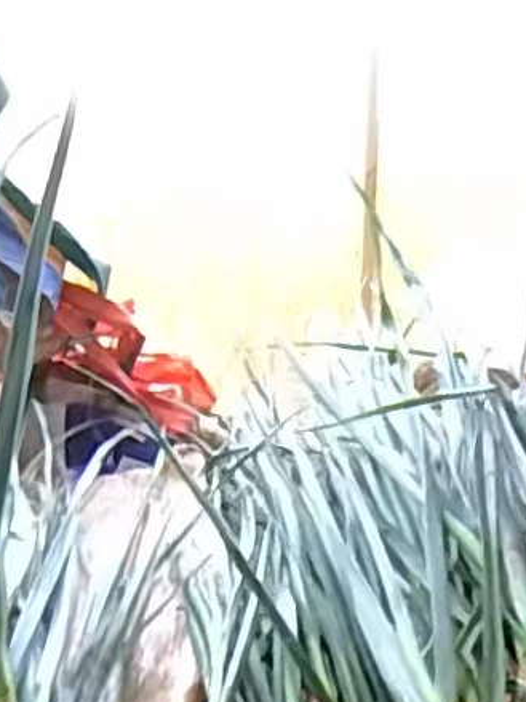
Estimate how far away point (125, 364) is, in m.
0.950
